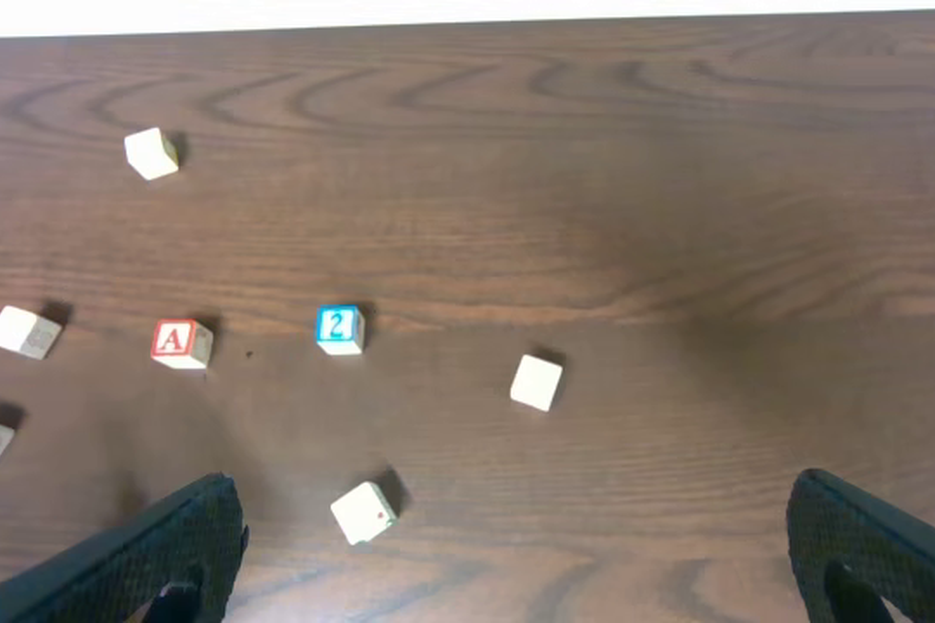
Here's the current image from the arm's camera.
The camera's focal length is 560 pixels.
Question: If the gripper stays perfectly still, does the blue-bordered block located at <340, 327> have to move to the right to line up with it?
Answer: Yes.

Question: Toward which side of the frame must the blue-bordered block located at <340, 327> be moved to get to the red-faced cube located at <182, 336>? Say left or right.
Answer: left

